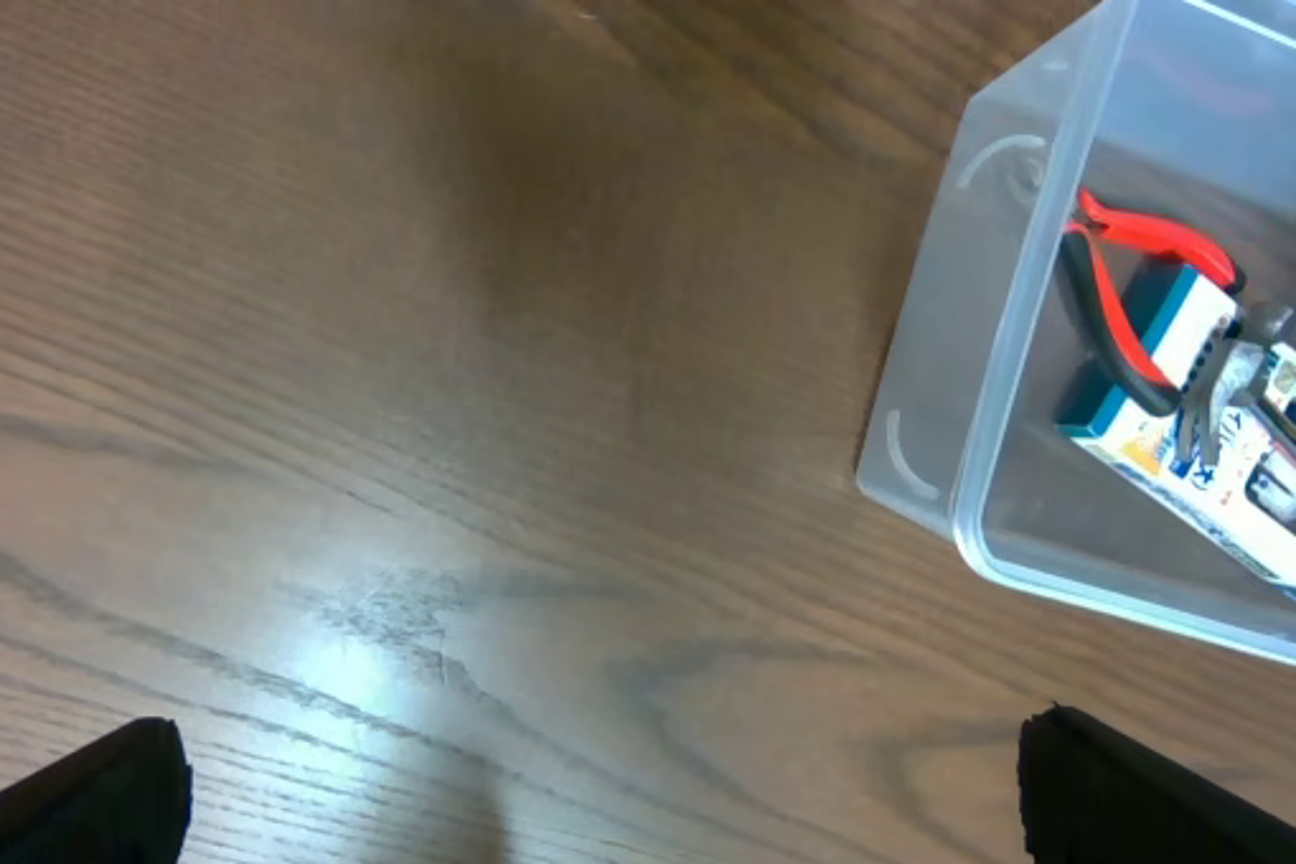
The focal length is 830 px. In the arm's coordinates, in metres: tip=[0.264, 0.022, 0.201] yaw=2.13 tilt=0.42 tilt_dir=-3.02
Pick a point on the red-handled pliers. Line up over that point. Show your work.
Red-handled pliers: pixel (1147, 232)
Spot straight below the gripper: (523, 504)
Error right in the image: about 0.243 m
Error up in the image: about 0.107 m
Image right, in the arm's axes = (cos(yaw), sin(yaw)) = (cos(2.13), sin(2.13)) = (-0.531, 0.848)
Image up, in the arm's axes = (-sin(yaw), cos(yaw)) = (-0.848, -0.531)
Move = error right * image right + error up * image up = 0.243 * (-0.531, 0.848) + 0.107 * (-0.848, -0.531) = (-0.220, 0.149) m
Goal = tip + move = (0.264, 0.022) + (-0.220, 0.149) = (0.044, 0.171) m
Length of the move = sqrt((-0.220)^2 + 0.149^2) = 0.266 m
Lined up before moving (within 0.02 m)? 0.266 >= 0.02, so no
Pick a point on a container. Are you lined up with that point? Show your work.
Container: pixel (1238, 113)
Spot straight below the gripper: (523, 504)
Error right in the image: about 0.251 m
Error up in the image: about 0.144 m
Image right, in the arm's axes = (cos(yaw), sin(yaw)) = (cos(2.13), sin(2.13)) = (-0.531, 0.848)
Image up, in the arm's axes = (-sin(yaw), cos(yaw)) = (-0.848, -0.531)
Move = error right * image right + error up * image up = 0.251 * (-0.531, 0.848) + 0.144 * (-0.848, -0.531) = (-0.255, 0.136) m
Goal = tip + move = (0.264, 0.022) + (-0.255, 0.136) = (0.009, 0.158) m
Length of the move = sqrt((-0.255)^2 + 0.136^2) = 0.289 m
Lined up (within 0.02 m)? 0.289 >= 0.02, so no
